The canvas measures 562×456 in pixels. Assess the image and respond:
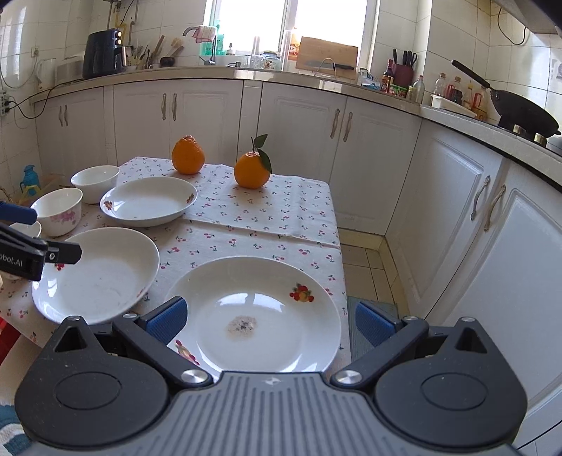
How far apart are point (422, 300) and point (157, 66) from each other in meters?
1.993

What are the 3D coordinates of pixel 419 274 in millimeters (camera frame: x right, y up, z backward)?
(582, -132, -914)

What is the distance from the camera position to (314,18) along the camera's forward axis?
3.964 feet

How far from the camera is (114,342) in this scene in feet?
0.251

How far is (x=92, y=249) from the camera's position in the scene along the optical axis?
31.5 centimetres

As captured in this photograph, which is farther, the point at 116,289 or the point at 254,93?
the point at 254,93

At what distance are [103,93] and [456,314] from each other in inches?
74.19

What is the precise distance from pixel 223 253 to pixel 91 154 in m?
1.516

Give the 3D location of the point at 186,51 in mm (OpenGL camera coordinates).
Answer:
(-565, 1252, -1325)

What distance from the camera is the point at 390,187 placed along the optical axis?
3.951 feet

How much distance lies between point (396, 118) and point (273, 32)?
1014mm

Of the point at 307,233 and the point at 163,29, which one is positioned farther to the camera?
the point at 163,29

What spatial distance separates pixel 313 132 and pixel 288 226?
0.825 metres

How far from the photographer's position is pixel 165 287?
30.4 centimetres

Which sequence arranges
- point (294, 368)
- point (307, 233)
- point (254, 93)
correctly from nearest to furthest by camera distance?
point (294, 368) → point (307, 233) → point (254, 93)

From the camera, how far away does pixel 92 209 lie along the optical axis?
422 millimetres

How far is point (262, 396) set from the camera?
0.164 feet

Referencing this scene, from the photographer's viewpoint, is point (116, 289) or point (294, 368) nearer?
point (294, 368)

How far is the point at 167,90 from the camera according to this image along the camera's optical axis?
1.063 m

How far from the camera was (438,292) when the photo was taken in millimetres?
749

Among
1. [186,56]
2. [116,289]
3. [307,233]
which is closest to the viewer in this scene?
[116,289]

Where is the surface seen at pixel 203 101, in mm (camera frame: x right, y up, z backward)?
(-327, 661, -1089)

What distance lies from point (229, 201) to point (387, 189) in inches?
38.73
